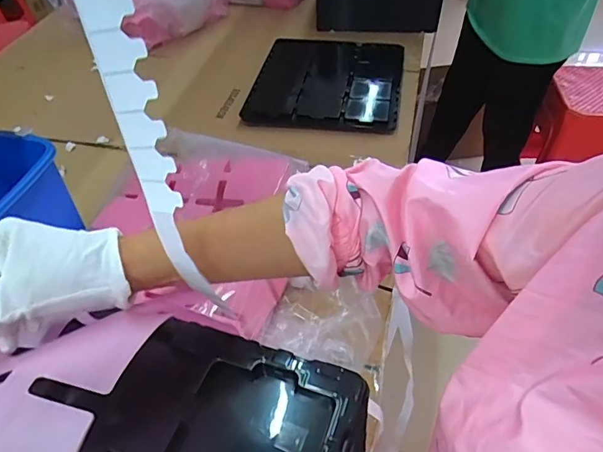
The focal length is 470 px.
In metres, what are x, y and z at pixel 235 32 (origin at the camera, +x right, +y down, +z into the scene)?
(-0.195, -0.569, 1.373)

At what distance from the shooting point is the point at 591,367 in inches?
8.37

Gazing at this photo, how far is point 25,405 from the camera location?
0.742 feet

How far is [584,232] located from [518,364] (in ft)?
0.280

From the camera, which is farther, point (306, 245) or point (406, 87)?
point (406, 87)

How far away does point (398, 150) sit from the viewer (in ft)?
3.092

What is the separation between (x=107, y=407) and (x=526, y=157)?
1.835 metres

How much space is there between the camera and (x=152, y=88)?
240 millimetres

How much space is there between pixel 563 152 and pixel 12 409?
1595 millimetres

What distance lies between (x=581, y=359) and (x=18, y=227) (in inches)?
12.61

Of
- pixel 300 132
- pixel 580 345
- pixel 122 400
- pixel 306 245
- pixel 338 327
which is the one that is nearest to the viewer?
pixel 580 345

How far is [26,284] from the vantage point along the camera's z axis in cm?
26.9

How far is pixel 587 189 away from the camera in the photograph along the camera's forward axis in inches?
8.97

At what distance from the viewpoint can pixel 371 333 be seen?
65.0 cm

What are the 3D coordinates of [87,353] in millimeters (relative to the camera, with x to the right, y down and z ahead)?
(-119, 71, 262)

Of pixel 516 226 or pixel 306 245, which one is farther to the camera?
pixel 306 245

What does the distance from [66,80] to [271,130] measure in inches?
24.72

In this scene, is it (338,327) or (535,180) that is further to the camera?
(338,327)

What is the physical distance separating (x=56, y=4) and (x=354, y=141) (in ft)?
3.084

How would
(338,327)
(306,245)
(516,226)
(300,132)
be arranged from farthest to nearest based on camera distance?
(300,132)
(338,327)
(306,245)
(516,226)

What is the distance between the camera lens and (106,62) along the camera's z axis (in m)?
0.239

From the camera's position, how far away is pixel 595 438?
0.652 feet

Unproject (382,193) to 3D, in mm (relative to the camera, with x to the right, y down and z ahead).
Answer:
(54, -22, 310)
